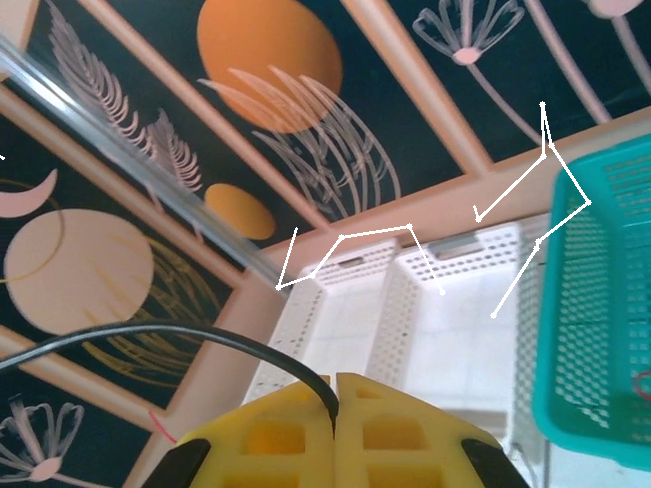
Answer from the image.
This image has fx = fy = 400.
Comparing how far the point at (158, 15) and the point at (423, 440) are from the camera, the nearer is the point at (423, 440).
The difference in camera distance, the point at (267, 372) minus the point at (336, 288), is -12.0 cm.
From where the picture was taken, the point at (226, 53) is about 60.1 cm away.
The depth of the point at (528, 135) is 53.9 cm.
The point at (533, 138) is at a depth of 54.0 cm.
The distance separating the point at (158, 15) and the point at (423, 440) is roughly 69.7 cm.
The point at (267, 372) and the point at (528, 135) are 57.8 cm apart.
